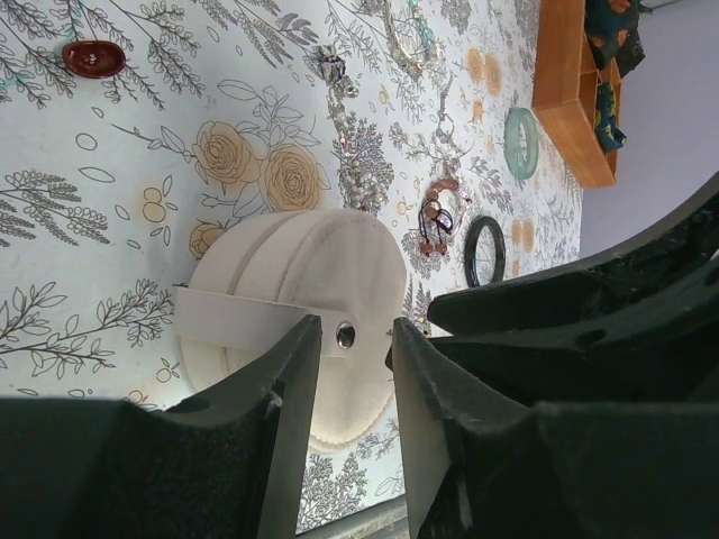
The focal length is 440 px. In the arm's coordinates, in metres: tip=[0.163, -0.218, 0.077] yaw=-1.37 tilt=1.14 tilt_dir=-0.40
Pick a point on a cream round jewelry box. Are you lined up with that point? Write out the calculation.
Cream round jewelry box: pixel (278, 268)
Spot straight below the gripper: (330, 327)
Offset right in the picture ≈ -0.013 m
Offset up in the picture ≈ 0.021 m
Picture right, in the arm's axes = (cos(yaw), sin(yaw)) = (cos(-1.37), sin(-1.37)) = (0.199, -0.980)
Picture up, in the arm's axes = (-sin(yaw), cos(yaw)) = (0.980, 0.199)
Move = offset right · picture right + offset up · picture up = -0.013 · (0.199, -0.980) + 0.021 · (0.980, 0.199) = (0.018, 0.017) m
New position = tip + move = (0.163, -0.218) + (0.018, 0.017) = (0.181, -0.201) m
Length of the move = √(0.018² + 0.017²) = 0.025 m
Lined up (within 0.02 m)? 0.025 ≥ 0.02, so no
